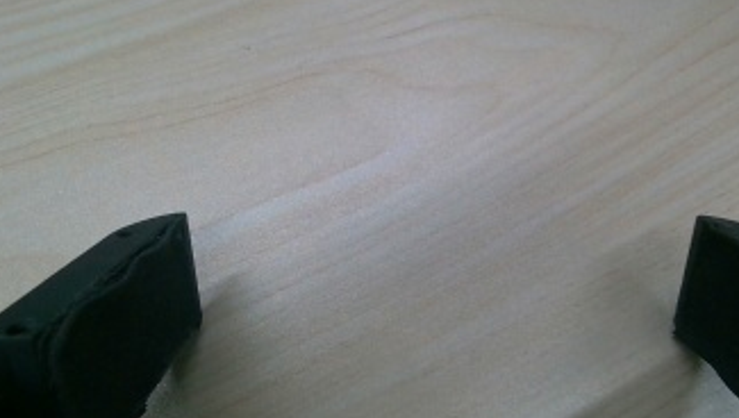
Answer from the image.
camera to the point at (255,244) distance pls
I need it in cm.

About 10.5 cm.

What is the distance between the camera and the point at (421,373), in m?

About 0.092 m.

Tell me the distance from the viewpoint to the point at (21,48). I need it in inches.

About 5.2 in.

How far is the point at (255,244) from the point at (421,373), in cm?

About 4.3 cm.

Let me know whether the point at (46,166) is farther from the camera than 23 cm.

No.

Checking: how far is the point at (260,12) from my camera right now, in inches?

About 5.3 in.

